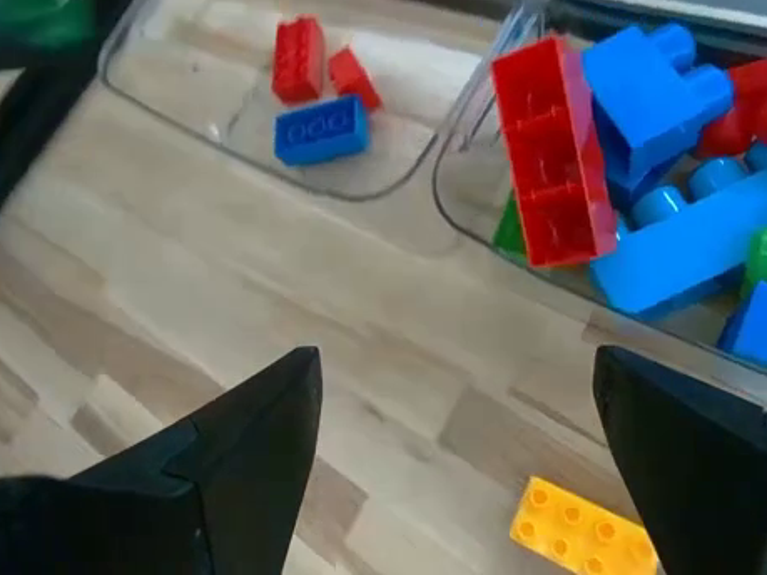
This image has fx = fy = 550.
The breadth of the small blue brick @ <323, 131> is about 40 millimeters.
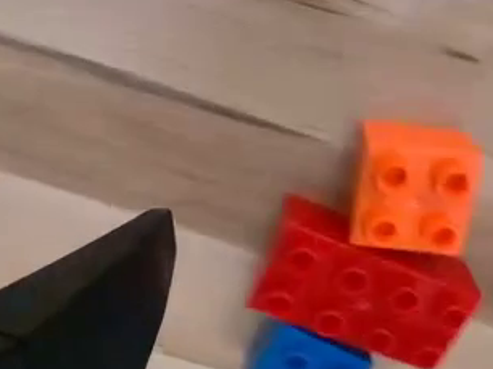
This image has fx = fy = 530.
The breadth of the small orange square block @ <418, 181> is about 32 millimeters.
